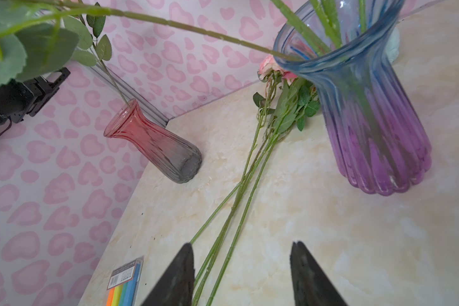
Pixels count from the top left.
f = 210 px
> Align with the red vase at 174,155: left or right?
left
> Compared with the jaws, is the purple-blue vase at 380,143 on the left or the right?
right
> What advance is still needed to bring the fingertips level with the purple-blue vase at 380,143 in cm? No need to be exact. Leave out the unit.
13
